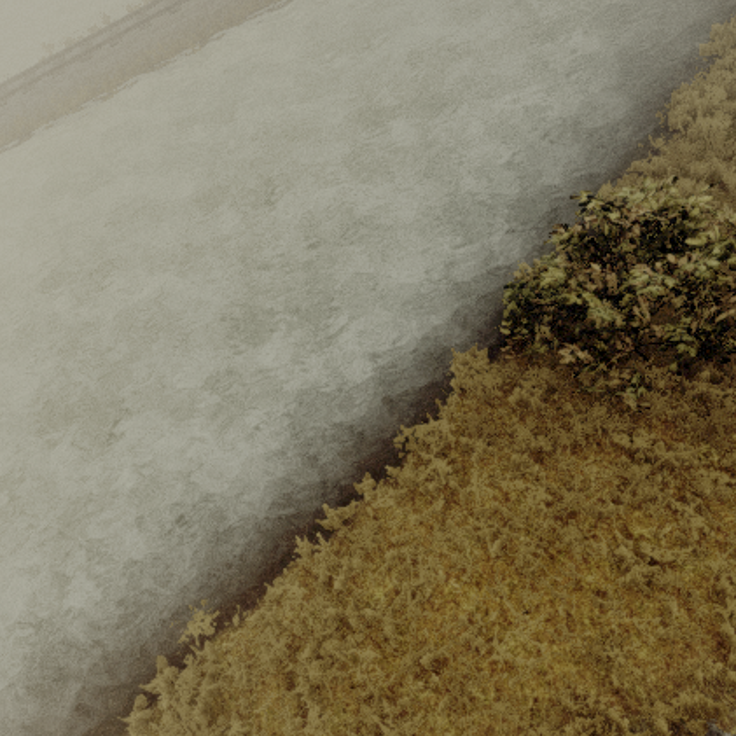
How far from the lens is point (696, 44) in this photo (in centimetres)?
1322

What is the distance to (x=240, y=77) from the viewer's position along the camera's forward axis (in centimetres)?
1925

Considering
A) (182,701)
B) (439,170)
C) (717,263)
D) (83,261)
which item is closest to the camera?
(717,263)

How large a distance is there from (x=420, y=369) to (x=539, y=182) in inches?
203

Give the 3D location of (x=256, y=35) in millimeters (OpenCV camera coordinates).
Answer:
(-4388, -12949, 20823)

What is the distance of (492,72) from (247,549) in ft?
44.0

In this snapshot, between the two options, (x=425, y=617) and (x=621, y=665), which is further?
(x=425, y=617)

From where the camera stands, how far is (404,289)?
11.6 m

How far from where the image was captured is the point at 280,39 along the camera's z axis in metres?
20.0

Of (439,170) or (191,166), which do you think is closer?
(439,170)

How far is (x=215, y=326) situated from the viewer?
12.5 meters

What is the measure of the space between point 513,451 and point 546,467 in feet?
1.67

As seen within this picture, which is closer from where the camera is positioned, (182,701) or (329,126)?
(182,701)

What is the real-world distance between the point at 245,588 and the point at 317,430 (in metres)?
2.88

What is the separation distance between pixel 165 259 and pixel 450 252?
25.1ft

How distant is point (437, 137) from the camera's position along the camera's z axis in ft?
46.4

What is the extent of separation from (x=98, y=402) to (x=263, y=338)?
411 centimetres

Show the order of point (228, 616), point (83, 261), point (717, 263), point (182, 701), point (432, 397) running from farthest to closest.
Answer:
1. point (83, 261)
2. point (432, 397)
3. point (228, 616)
4. point (182, 701)
5. point (717, 263)

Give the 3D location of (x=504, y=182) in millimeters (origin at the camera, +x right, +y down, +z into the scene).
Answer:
(2941, -4110, 12524)

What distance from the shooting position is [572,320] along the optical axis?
998cm

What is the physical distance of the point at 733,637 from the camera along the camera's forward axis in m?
6.94

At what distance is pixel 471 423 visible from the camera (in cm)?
868

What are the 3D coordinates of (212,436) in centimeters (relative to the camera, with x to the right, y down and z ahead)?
(-310, 132, 1083)
